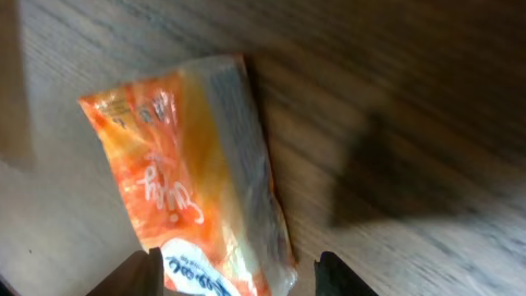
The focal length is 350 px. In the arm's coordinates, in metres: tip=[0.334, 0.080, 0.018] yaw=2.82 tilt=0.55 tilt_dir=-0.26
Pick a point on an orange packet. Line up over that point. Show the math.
Orange packet: pixel (174, 121)
Going straight down, the gripper lands at: (233, 265)
Gap right in the picture: about -0.017 m
Gap up in the picture: about 0.039 m
Picture right, in the arm's axes = (cos(yaw), sin(yaw)) = (cos(2.82), sin(2.82)) = (-0.949, 0.316)
Picture up, in the arm's axes = (-sin(yaw), cos(yaw)) = (-0.316, -0.949)
Move = gap right * picture right + gap up * picture up = -0.017 * (-0.949, 0.316) + 0.039 * (-0.316, -0.949) = (0.004, -0.042) m
New position = tip + move = (0.334, 0.080) + (0.004, -0.042) = (0.338, 0.038) m
Length of the move = sqrt(0.004^2 + (-0.042)^2) = 0.042 m
Already lined up (within 0.02 m)? 0.042 >= 0.02, so no
